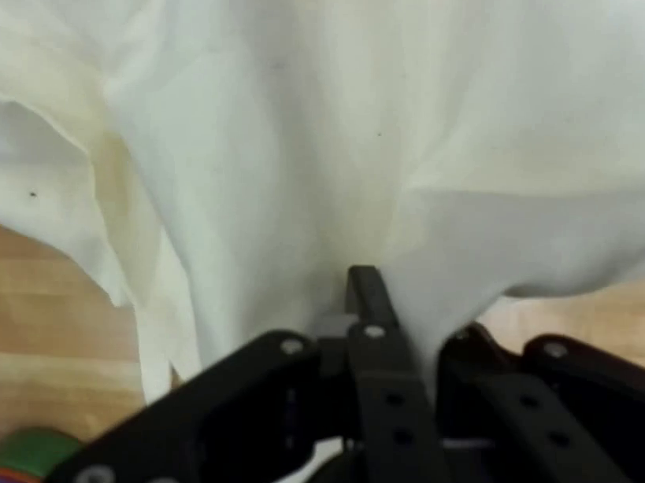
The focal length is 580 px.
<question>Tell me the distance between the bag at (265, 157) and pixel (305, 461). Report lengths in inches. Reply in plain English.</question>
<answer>Approximately 3.9 inches.</answer>
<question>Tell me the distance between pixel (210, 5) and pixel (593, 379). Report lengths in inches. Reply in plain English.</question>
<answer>Approximately 6.0 inches.</answer>
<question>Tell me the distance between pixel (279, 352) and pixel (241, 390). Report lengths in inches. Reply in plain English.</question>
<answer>Approximately 0.6 inches.</answer>
